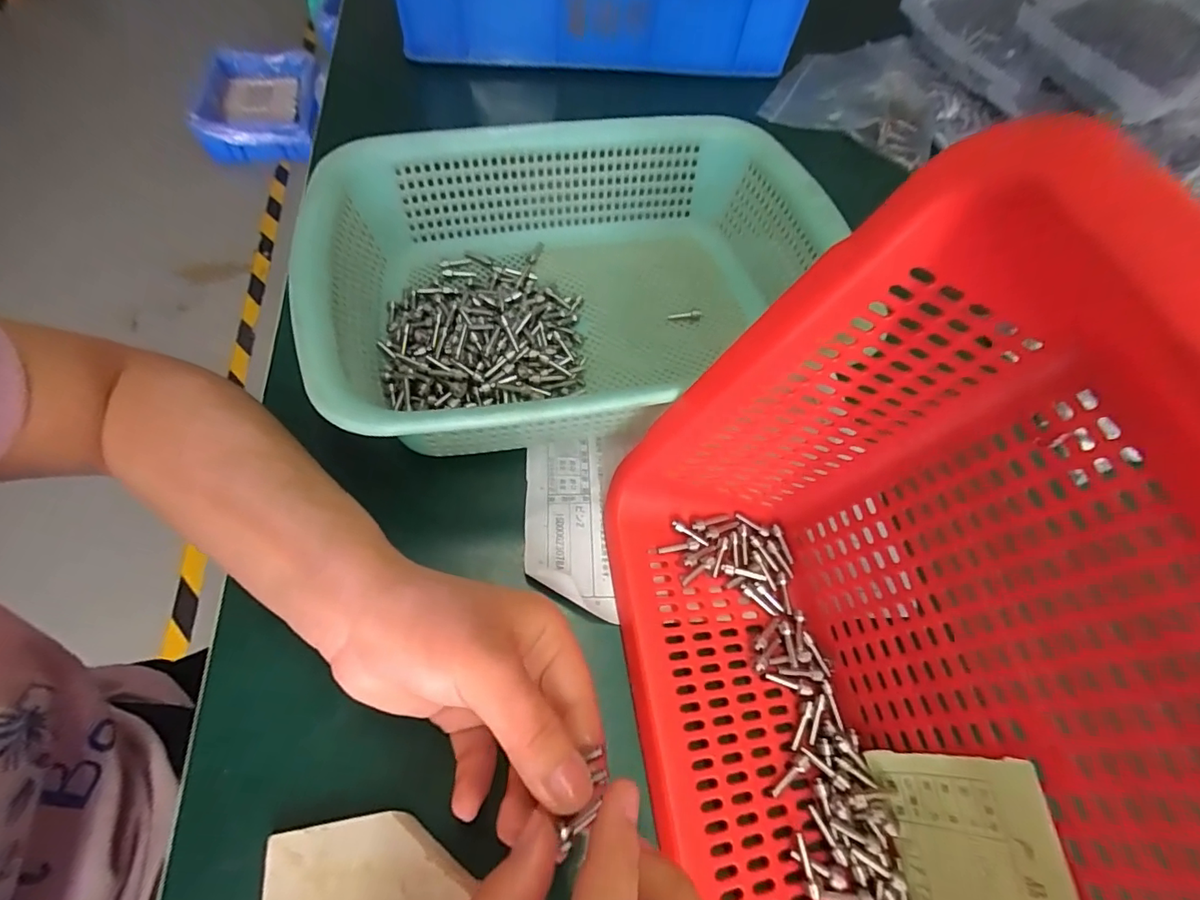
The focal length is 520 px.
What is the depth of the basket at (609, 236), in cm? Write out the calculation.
Endpoints: (289, 282), (849, 233)
Physical size ≈ 34.5 cm
Size in the image = √((849 - 289)² + (282 - 233)²) = 562 px
Depth = focal length · physical size / size in the image = 520 · 34.5 / 562 = 31.9 cm
